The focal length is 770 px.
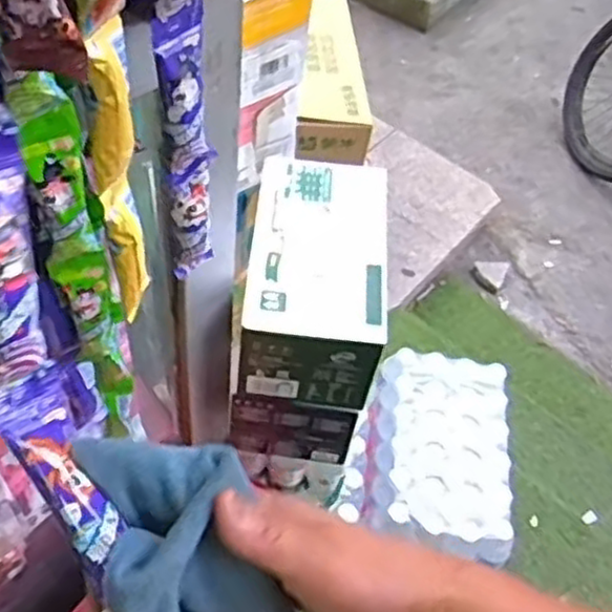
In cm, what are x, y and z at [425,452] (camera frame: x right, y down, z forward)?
(21.5, 26.4, 141.5)

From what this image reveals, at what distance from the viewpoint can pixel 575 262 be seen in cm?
249.4

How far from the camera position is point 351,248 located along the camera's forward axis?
0.935 meters

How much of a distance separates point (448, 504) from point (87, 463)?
109.4 cm

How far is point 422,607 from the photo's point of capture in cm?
36.3

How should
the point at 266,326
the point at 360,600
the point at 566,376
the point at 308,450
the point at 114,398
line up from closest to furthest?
the point at 360,600
the point at 114,398
the point at 266,326
the point at 308,450
the point at 566,376

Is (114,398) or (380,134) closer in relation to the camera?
(114,398)

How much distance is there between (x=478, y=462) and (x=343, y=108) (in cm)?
85.7

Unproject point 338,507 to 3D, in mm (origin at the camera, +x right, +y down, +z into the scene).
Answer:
(52, 326, 1277)

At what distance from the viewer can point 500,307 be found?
7.670ft

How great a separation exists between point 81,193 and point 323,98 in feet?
4.783

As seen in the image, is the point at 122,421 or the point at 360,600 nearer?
the point at 360,600

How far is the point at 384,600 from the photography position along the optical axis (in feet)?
1.177

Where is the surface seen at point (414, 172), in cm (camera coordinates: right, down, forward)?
(34.6, -42.7, 245.1)

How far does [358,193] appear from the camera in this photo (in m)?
0.987

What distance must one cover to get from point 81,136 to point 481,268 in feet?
6.808

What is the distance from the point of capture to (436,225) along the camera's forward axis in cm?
229.5

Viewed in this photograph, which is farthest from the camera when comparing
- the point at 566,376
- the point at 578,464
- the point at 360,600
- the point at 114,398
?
the point at 566,376

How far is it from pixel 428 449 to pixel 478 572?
105.7 cm

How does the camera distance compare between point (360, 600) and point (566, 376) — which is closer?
point (360, 600)

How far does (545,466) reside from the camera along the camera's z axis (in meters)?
1.863

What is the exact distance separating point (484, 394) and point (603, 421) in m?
0.841

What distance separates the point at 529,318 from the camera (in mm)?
2332
